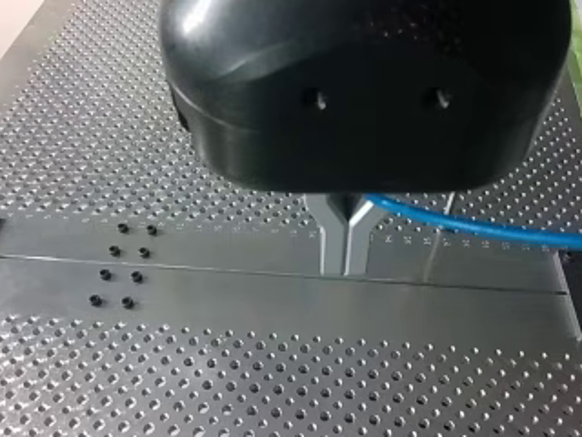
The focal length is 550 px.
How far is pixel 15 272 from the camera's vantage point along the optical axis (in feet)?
1.782

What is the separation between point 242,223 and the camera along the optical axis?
1.930ft

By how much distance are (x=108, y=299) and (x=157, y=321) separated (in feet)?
0.181

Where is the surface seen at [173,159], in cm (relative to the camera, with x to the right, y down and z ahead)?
(-13.8, -6.9, 65.4)

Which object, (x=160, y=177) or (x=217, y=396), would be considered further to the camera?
(x=160, y=177)

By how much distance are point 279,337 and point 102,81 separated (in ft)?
1.519

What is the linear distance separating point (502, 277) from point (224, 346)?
278 mm

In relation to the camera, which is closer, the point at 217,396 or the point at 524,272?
the point at 217,396

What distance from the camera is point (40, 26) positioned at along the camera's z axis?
0.852 metres

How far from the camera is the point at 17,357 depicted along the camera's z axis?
482 mm

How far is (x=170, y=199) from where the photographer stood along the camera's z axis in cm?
61.2

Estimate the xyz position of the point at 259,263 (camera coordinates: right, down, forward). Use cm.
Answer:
(-3.2, 4.5, 55.1)

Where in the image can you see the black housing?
[366, 82]

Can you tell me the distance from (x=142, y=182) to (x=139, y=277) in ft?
0.443

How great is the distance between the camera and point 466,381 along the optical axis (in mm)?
468

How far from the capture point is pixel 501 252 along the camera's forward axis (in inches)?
22.09

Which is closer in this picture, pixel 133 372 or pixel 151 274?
pixel 133 372

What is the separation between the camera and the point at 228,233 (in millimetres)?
577
